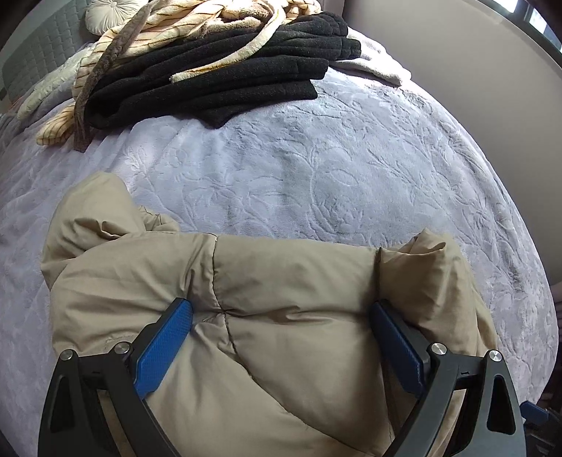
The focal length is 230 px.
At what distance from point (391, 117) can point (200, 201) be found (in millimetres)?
312

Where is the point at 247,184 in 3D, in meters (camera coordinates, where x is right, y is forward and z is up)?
(-0.037, 0.244, 0.049)

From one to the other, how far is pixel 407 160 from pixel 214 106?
0.28m

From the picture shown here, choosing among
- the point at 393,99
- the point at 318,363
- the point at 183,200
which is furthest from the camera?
the point at 393,99

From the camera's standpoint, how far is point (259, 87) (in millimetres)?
263

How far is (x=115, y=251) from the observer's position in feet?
0.38

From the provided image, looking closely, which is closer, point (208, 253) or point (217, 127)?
point (208, 253)

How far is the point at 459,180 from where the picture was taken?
0.27 meters

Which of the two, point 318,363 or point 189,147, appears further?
point 189,147

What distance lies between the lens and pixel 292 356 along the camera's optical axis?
10.4 centimetres

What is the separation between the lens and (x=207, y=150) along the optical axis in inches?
9.98

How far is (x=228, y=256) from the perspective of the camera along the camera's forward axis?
127 millimetres

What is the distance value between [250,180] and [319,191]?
0.08 meters

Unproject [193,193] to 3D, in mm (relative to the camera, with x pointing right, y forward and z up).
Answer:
(-95, 233, 39)

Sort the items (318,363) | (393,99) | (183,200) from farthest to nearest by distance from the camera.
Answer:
1. (393,99)
2. (183,200)
3. (318,363)

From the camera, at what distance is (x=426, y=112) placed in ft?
1.01

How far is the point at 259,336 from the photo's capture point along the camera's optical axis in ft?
0.38

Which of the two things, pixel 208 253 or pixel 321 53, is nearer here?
pixel 208 253

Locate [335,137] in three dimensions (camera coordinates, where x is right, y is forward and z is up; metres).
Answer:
(0.072, 0.278, 0.121)

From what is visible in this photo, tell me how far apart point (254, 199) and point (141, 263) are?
14.2cm

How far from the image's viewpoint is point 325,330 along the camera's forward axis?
113 millimetres

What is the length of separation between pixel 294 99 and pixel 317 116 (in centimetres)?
4.7

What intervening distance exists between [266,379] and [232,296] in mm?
51
